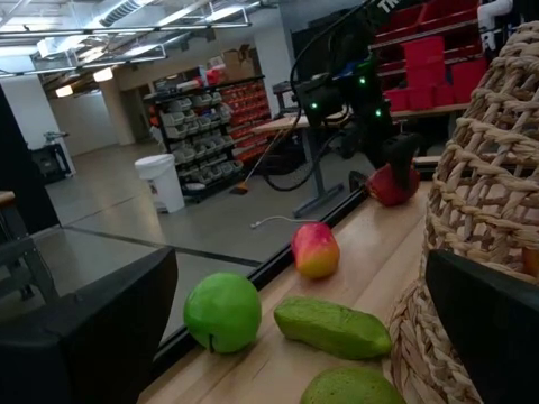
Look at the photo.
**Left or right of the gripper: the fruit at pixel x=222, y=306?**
It's left for the fruit at pixel x=222, y=306.

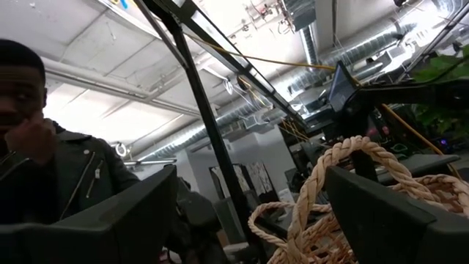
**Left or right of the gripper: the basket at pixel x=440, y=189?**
It's right for the basket at pixel x=440, y=189.

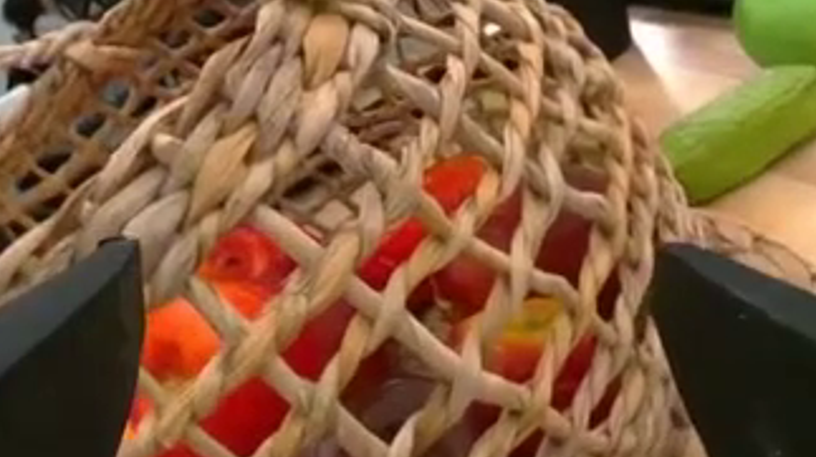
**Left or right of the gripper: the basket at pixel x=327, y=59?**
It's left for the basket at pixel x=327, y=59.

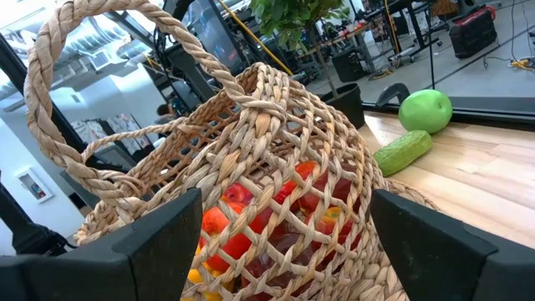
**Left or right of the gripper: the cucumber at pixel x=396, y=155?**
It's right for the cucumber at pixel x=396, y=155.

